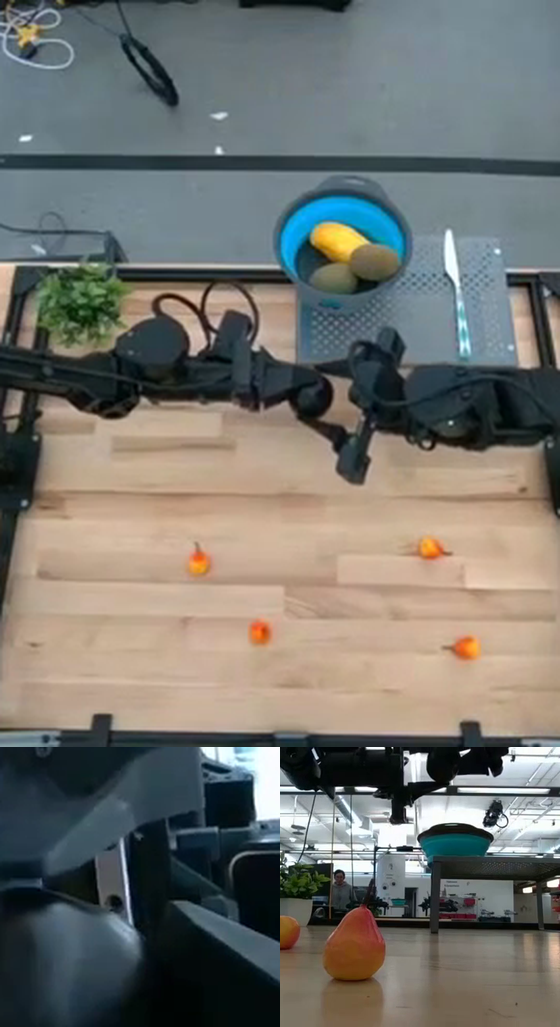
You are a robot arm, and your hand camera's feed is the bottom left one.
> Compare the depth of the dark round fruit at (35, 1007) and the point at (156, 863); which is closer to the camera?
The dark round fruit at (35, 1007), I think.
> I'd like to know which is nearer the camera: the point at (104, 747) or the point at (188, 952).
The point at (188, 952) is the nearer one.
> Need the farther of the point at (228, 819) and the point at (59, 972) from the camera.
Looks like the point at (228, 819).
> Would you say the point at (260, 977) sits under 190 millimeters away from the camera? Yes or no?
Yes
